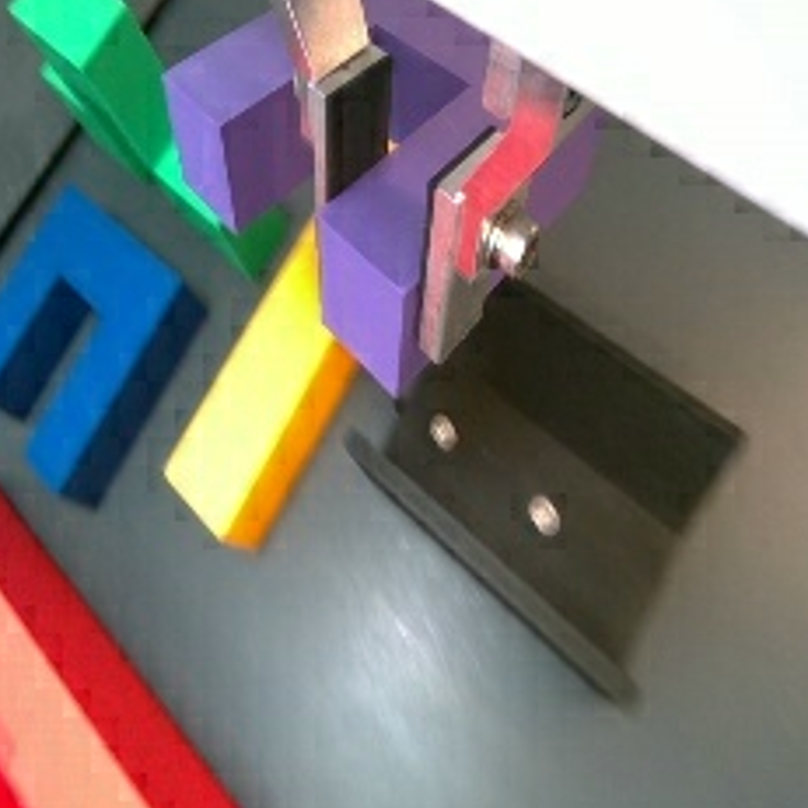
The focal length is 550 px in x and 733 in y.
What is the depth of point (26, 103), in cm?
34.6
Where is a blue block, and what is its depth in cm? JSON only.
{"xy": [78, 264], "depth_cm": 29.7}
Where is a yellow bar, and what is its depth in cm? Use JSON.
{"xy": [264, 417], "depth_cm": 24.0}
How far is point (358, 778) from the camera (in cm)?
22.9
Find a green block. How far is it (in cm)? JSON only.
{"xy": [92, 40], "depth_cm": 23.5}
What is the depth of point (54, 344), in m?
0.31
